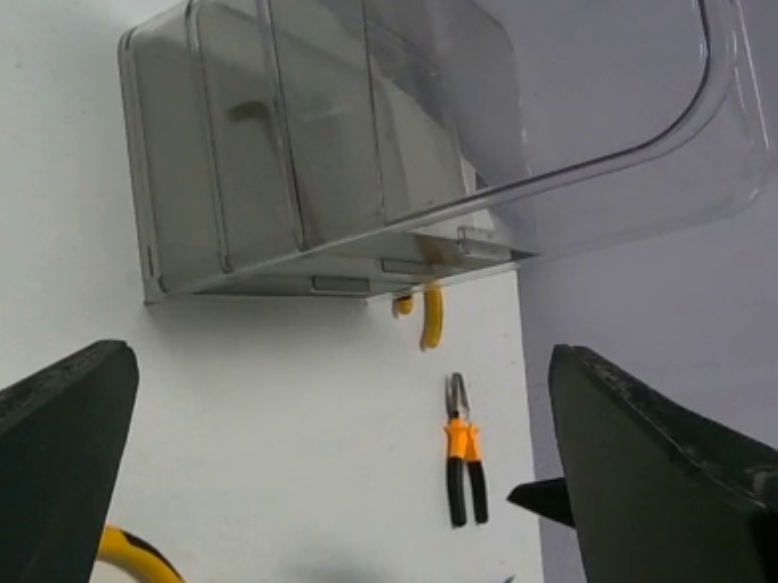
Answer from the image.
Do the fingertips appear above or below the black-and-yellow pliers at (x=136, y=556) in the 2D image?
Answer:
above
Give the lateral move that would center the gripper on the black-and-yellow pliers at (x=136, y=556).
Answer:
11cm left
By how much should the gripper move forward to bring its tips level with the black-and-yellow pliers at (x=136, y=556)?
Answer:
5cm
